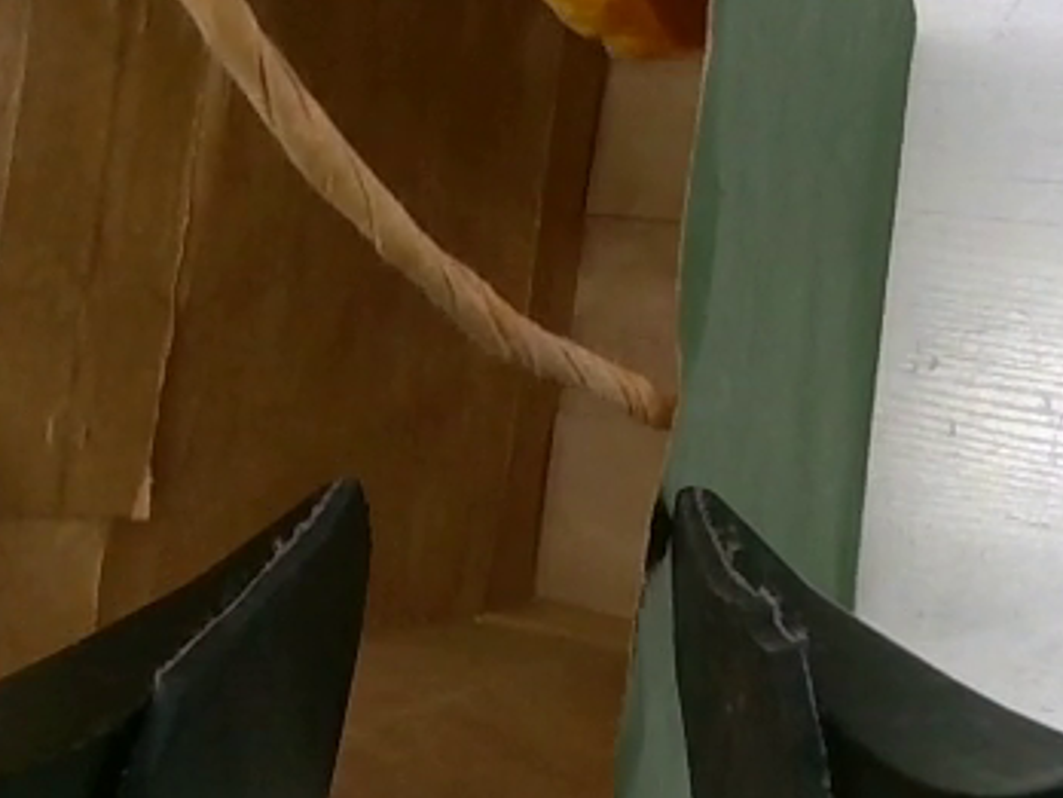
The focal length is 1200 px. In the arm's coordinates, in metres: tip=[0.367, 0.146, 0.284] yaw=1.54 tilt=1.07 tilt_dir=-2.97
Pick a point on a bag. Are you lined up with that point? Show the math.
Bag: at (187, 350)
Spot straight below the gripper: (818, 548)
Error right in the image ≈ -0.091 m
Error up in the image ≈ 0.034 m
Image right, in the arm's axes = (cos(yaw), sin(yaw)) = (cos(1.54), sin(1.54)) = (0.031, 1.000)
Image up, in the arm's axes = (-sin(yaw), cos(yaw)) = (-1.000, 0.031)
Move = error right × image right + error up × image up = -0.091 × (0.031, 1.000) + 0.034 × (-1.000, 0.031) = (-0.037, -0.090) m
New position = tip + move = (0.367, 0.146) + (-0.037, -0.090) = (0.330, 0.056) m
Distance to move = √((-0.037)² + (-0.090)²) = 0.097 m
Lined up (within 0.02 m)? 0.097 ≥ 0.02, so no
